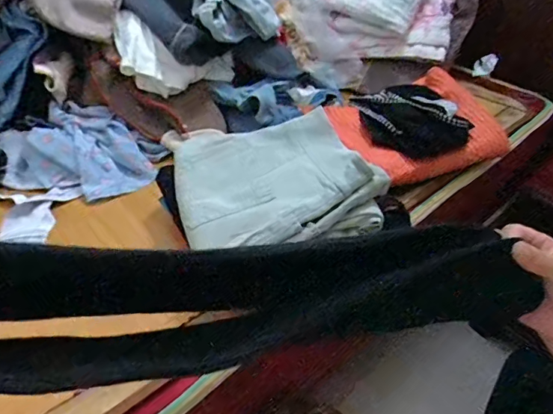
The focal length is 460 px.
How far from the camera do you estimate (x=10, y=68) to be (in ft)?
2.755

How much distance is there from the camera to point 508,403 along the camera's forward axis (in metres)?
0.689

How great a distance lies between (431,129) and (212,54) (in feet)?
1.585

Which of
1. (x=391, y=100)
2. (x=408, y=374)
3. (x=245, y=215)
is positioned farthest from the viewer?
(x=408, y=374)

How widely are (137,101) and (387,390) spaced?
0.922 meters

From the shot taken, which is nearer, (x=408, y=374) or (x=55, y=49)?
(x=55, y=49)

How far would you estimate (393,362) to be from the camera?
116.3cm

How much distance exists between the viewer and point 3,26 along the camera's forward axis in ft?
2.679

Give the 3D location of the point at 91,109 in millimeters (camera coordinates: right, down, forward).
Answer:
(-334, -177, 865)

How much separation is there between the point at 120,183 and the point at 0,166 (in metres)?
0.214

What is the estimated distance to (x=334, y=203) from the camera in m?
0.552

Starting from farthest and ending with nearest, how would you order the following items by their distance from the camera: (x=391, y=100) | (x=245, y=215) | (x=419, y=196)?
(x=391, y=100)
(x=419, y=196)
(x=245, y=215)

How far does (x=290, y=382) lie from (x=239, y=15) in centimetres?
70.1

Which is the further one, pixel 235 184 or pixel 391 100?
pixel 391 100

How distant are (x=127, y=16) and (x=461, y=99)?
0.626m

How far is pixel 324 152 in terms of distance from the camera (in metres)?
0.644

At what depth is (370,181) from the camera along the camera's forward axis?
589mm

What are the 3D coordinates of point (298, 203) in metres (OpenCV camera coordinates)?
(0.027, -0.004, 0.563)

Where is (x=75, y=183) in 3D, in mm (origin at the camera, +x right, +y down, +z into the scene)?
(-332, -39, 795)

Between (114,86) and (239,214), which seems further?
(114,86)

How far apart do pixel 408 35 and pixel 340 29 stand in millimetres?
159

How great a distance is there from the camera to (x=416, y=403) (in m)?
1.146

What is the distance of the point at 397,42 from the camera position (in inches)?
39.21
